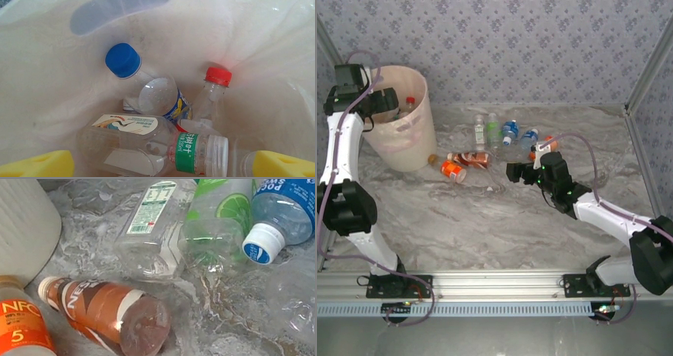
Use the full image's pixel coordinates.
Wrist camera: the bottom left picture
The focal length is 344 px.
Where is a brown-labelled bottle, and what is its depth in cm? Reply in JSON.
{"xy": [110, 316], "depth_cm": 26.3}
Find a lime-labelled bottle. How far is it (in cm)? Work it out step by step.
Pixel: (219, 202)
Edge pixels: (193, 199), (250, 211)
Apparent span = √((250 - 193)² + (211 - 199)²) = 58 px
True span ≈ 5.4 cm
Depth = focal length · true span / apparent span = 344 · 5.4 / 58 = 32.0 cm
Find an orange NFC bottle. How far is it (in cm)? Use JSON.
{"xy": [17, 342], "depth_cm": 28.6}
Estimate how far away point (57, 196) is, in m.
0.533
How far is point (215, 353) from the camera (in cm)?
28.6
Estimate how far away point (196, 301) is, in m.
0.323
